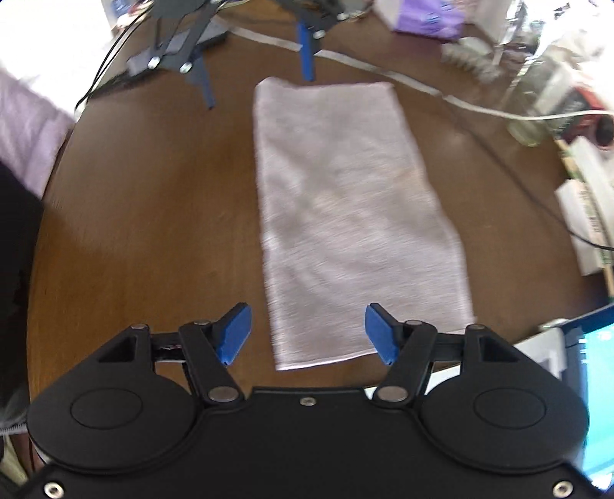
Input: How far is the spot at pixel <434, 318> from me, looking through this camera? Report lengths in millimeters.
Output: Close to 186 mm.
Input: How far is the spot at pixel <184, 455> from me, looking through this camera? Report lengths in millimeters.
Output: Close to 37 mm.
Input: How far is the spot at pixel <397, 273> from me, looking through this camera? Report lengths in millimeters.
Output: Close to 197 mm.
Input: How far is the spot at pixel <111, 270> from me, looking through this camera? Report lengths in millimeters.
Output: Close to 194 mm.
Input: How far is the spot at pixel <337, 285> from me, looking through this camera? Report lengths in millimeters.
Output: Close to 191 mm.
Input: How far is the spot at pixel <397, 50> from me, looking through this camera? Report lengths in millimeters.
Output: Close to 332 mm.
